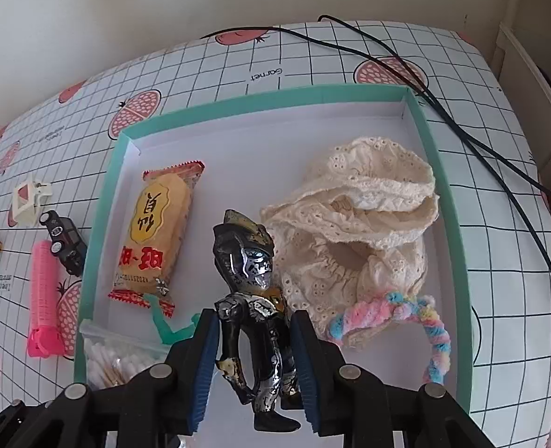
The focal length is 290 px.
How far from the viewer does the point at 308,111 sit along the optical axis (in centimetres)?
20.1

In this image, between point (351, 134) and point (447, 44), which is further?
point (447, 44)

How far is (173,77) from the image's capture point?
27.8 cm

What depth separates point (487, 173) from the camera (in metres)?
0.17

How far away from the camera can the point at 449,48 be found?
0.736ft

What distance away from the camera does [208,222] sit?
190 mm

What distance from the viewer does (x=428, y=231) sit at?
0.520 feet

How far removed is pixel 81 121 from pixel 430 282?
40.4 centimetres

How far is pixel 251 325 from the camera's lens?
0.12 meters

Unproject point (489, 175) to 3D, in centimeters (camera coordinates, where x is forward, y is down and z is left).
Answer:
(16.7, -3.8, -15.9)

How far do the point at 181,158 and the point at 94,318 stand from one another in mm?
139

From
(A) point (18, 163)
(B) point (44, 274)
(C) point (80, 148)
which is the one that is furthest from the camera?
(A) point (18, 163)

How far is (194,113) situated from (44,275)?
0.618 ft

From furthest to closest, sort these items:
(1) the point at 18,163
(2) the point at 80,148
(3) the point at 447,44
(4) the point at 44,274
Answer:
(1) the point at 18,163 > (2) the point at 80,148 > (3) the point at 447,44 > (4) the point at 44,274

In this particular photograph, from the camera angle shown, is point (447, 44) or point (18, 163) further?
point (18, 163)

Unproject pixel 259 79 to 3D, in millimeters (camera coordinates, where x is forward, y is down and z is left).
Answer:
(245, -135, 13)

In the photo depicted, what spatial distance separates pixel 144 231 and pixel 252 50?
226 mm

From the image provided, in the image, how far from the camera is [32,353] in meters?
0.16

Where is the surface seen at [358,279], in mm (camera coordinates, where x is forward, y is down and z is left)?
(137, 27, -42)

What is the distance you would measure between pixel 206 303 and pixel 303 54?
244mm

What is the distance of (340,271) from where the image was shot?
0.14 metres

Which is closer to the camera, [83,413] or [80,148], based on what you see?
[83,413]

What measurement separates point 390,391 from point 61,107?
51.0cm
